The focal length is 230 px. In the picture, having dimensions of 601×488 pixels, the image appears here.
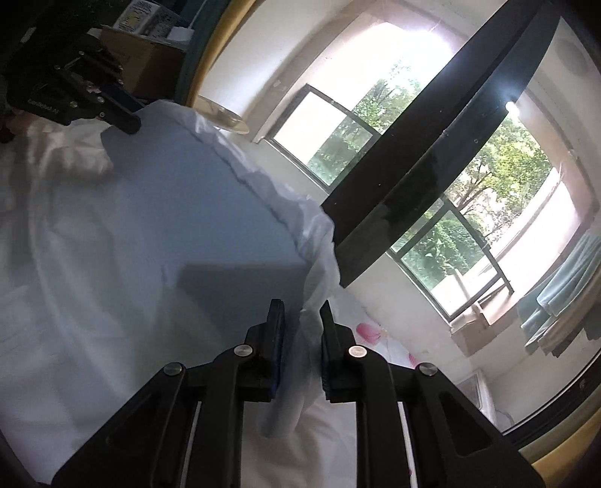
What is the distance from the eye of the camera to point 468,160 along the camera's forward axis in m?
0.269

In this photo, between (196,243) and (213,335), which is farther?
(196,243)

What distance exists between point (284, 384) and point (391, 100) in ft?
6.425

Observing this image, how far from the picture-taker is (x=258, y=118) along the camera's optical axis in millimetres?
1706

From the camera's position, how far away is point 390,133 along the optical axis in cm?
30.1

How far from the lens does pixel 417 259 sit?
5.408 feet

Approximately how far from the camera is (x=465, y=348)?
1.389 m

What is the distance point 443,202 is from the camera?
144.2cm

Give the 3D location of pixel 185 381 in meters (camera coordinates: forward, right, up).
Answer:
(0.062, -0.038, -0.045)

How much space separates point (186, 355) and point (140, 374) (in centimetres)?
3.4

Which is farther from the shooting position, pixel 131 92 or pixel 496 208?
pixel 496 208

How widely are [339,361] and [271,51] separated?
1.925 m

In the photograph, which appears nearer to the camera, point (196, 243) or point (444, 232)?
point (196, 243)

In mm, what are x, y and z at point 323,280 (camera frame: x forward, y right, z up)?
(109, 12, -15)

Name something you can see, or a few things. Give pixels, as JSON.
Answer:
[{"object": "cardboard box", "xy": [150, 60]}]

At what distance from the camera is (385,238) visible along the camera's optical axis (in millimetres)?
357

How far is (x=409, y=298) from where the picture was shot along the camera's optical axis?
161.6 cm

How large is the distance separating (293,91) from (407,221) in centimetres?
178.4
